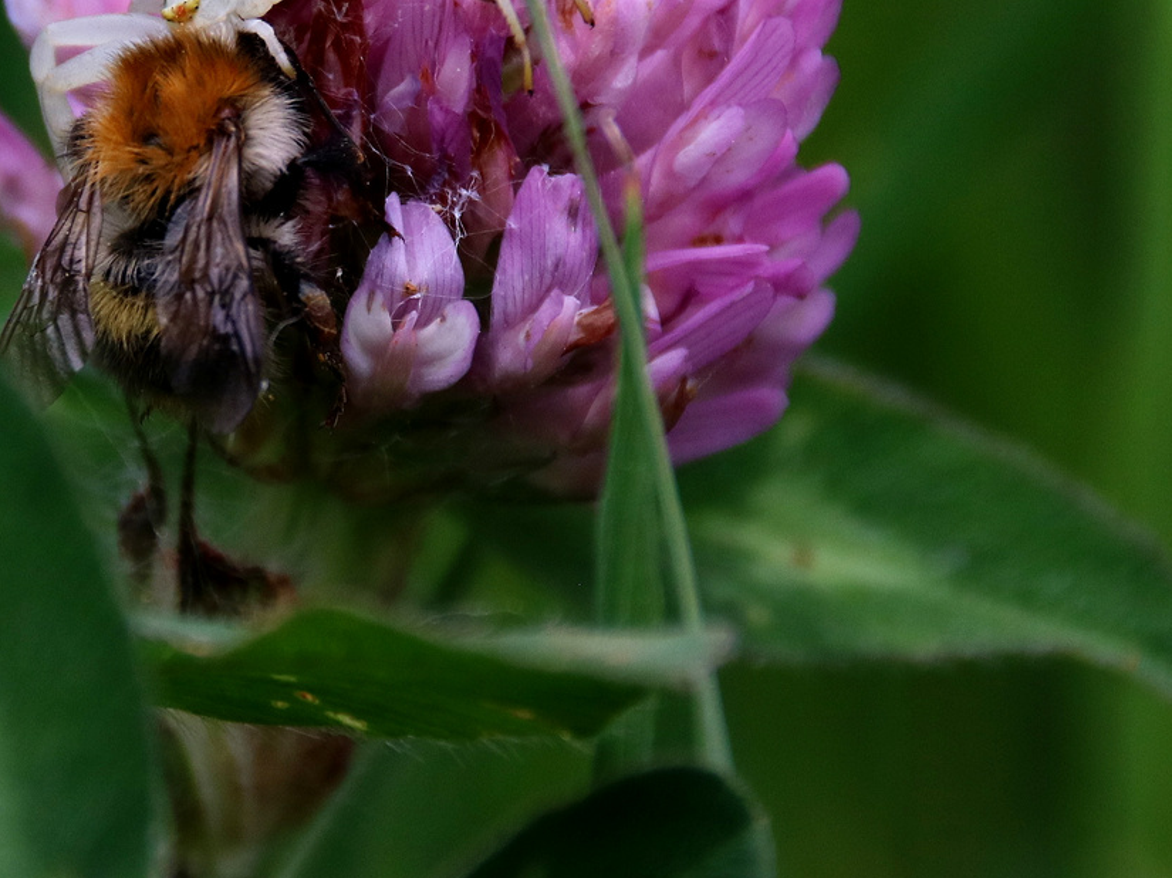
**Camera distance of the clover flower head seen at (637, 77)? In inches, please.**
I'd estimate 3.1 inches.

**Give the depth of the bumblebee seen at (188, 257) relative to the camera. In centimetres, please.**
It's 7.5 centimetres away.

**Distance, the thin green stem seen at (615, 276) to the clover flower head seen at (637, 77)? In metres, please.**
Roughly 0.014 metres.

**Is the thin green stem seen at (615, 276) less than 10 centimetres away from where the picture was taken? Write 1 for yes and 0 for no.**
1

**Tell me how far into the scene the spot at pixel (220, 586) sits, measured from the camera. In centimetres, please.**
Looks like 7.8 centimetres.

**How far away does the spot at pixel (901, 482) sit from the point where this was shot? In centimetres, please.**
I'd estimate 8.9 centimetres.

